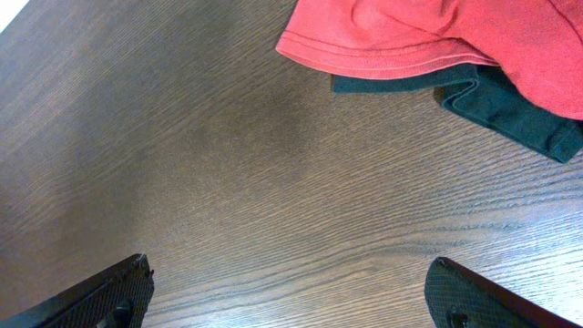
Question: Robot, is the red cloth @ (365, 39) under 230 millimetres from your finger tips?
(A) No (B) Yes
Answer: B

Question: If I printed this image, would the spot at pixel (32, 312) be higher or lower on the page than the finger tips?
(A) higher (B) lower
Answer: B

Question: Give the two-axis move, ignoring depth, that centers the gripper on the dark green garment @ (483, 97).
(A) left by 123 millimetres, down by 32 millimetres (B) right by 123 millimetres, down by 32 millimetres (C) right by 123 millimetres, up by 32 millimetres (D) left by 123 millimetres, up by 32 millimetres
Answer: C

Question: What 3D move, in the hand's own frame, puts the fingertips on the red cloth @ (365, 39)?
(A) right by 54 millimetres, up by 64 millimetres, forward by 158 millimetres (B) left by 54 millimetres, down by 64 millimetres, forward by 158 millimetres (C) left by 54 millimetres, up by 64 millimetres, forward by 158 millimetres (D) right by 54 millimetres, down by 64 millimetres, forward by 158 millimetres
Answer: A

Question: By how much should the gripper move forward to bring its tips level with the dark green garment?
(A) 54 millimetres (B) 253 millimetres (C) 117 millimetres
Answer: C

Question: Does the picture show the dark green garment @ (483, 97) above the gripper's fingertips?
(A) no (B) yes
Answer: B

